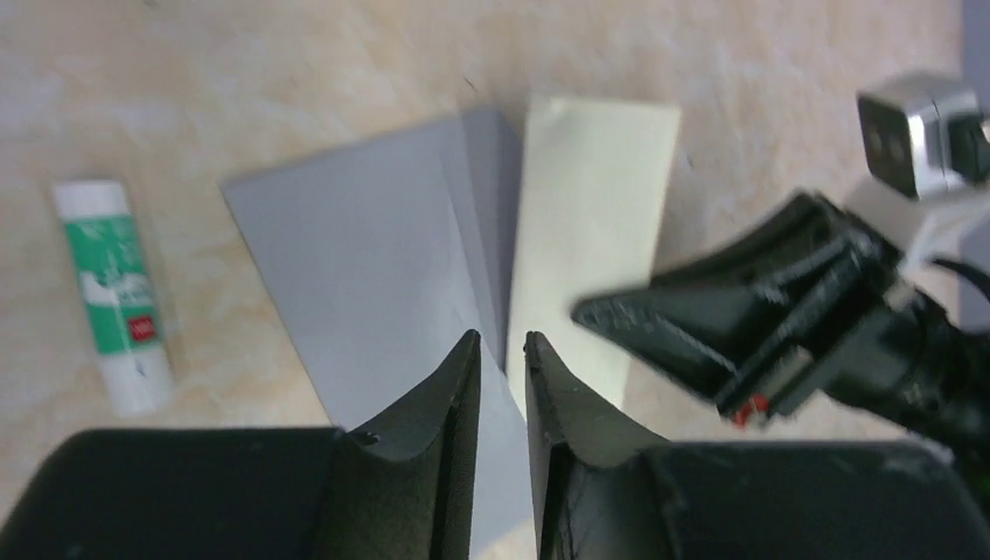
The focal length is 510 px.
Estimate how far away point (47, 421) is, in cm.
18.1
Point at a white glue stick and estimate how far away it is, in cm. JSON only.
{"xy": [91, 201], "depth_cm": 16.7}
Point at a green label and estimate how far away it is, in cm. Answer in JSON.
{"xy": [114, 286], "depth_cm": 17.1}
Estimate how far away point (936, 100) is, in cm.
18.1
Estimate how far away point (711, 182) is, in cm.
33.2
